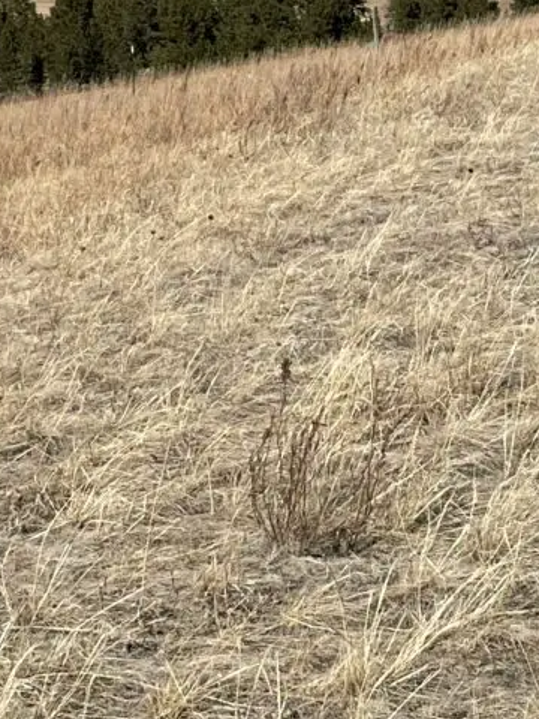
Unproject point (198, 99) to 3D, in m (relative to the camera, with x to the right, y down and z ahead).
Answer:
(-0.71, -2.58, 14.46)

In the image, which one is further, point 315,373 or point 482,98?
point 482,98

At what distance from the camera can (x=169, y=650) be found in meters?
4.57

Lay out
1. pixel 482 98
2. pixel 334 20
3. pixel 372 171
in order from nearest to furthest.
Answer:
pixel 372 171, pixel 482 98, pixel 334 20

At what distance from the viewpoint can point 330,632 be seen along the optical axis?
183 inches

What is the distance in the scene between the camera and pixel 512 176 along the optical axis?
9764 millimetres

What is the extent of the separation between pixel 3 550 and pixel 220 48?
2239 inches

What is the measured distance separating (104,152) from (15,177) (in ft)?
2.76

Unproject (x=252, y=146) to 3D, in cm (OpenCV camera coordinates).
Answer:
(-14, -168, 1147)

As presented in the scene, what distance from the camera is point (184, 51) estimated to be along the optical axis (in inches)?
2357

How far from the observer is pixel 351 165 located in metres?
10.3

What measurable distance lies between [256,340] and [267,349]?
13 cm

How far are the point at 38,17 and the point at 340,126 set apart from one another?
58.5 metres

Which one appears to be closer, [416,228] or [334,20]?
[416,228]

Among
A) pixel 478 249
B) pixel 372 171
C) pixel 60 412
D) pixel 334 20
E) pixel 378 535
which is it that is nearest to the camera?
pixel 378 535

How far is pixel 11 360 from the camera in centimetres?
701

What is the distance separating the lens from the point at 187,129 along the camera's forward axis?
12624mm

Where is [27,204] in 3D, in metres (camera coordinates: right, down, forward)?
(-1.69, -1.08, 10.21)

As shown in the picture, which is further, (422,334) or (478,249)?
(478,249)

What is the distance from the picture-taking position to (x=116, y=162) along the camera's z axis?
11574 mm

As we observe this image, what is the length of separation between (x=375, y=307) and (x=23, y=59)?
56.7m

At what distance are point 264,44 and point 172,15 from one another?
16.3 feet

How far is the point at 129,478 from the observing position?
566cm
